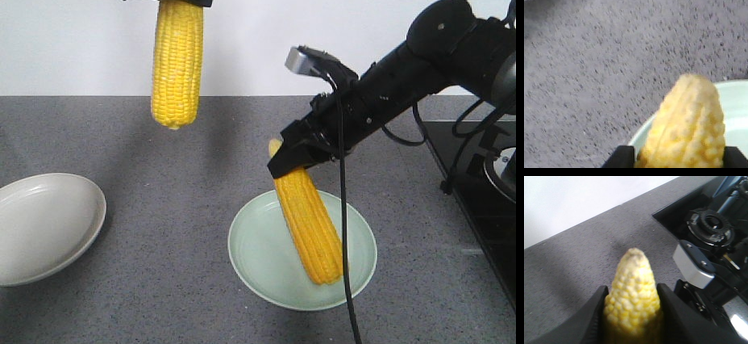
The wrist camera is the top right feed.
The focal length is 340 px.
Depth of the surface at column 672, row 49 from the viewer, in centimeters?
26.6 cm
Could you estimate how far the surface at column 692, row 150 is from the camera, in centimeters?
9.5 cm
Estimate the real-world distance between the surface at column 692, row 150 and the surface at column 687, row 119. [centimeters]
0.9 cm
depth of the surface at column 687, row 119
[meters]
0.099 m
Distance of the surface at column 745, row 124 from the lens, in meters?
0.208 m
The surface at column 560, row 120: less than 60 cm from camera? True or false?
true
